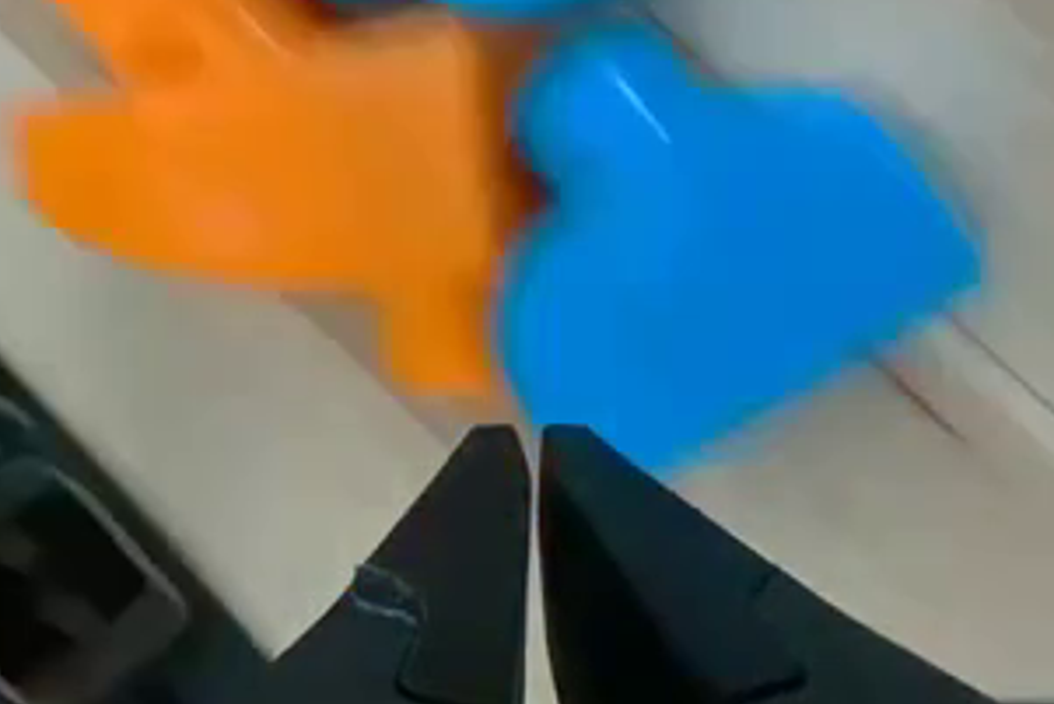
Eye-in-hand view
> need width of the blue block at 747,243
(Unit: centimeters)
About 5.9 cm across.
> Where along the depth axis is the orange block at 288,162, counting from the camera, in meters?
Depth: 0.183 m.
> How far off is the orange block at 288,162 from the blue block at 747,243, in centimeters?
The distance is about 7.4 cm.
